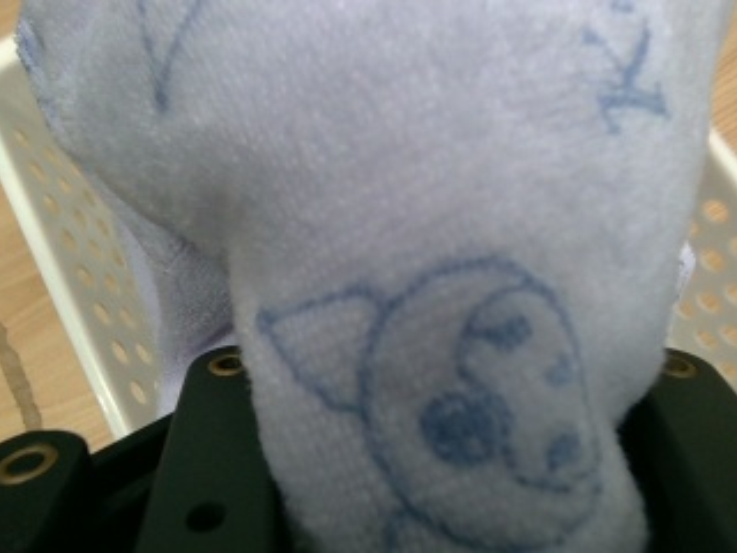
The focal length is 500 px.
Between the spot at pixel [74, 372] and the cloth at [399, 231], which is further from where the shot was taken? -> the spot at pixel [74, 372]
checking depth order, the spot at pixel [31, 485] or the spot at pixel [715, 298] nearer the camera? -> the spot at pixel [31, 485]
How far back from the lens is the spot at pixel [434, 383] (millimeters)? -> 54mm
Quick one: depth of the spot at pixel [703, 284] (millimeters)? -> 191mm
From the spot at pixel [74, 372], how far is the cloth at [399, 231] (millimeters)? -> 235mm
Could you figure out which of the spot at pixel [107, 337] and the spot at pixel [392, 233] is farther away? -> the spot at pixel [107, 337]
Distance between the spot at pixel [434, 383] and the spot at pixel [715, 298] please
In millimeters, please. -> 184mm
